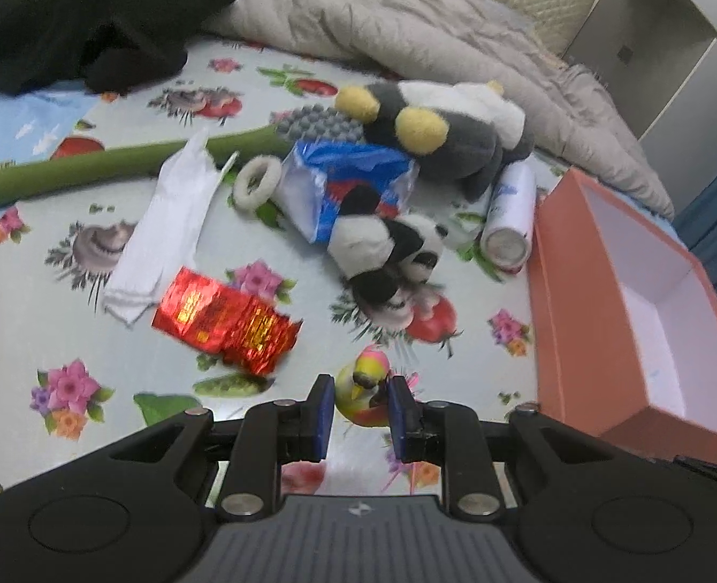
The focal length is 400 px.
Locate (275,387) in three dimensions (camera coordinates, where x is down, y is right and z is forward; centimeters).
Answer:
(6.8, -5.9, 27.5)

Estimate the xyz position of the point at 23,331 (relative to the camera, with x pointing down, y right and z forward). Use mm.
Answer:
(29, -245, 216)

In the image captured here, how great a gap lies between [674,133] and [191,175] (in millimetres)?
2250

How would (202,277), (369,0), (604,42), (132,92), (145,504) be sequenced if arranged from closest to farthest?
(145,504) → (202,277) → (132,92) → (369,0) → (604,42)

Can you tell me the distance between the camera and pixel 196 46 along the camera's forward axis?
0.538 metres

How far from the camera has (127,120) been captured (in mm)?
386

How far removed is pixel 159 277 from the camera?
0.913ft

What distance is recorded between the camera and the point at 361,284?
0.343 metres

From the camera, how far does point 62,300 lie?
0.245 meters

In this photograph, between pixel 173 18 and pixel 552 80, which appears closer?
pixel 173 18

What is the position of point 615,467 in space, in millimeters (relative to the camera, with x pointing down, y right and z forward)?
(35, 51, 62)

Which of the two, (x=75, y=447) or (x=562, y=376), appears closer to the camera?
(x=75, y=447)

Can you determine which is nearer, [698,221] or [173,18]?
[173,18]

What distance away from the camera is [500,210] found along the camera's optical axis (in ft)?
1.466

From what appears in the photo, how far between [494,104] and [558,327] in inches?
12.88

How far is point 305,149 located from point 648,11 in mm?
2330

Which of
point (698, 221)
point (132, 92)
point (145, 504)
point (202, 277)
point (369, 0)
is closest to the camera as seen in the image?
point (145, 504)

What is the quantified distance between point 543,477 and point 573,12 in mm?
2249

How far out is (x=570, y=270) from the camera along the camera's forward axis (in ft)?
1.241

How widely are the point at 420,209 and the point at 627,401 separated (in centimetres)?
31.2

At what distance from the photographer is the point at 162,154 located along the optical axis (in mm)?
344

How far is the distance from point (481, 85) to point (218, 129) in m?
0.368

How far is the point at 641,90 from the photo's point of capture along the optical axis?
153.6 centimetres
